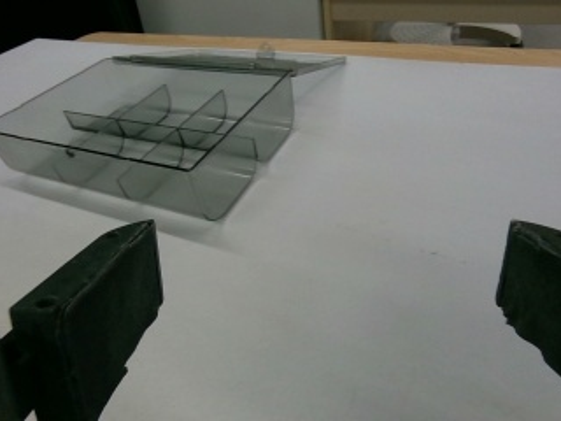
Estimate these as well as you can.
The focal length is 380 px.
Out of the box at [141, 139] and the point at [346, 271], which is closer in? point at [346, 271]
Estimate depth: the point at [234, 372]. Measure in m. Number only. 0.159
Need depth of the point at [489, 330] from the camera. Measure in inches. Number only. 6.2
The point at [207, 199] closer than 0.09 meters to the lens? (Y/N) N
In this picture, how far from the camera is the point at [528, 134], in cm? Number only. 25.3
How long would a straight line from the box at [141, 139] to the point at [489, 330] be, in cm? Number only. 26.7
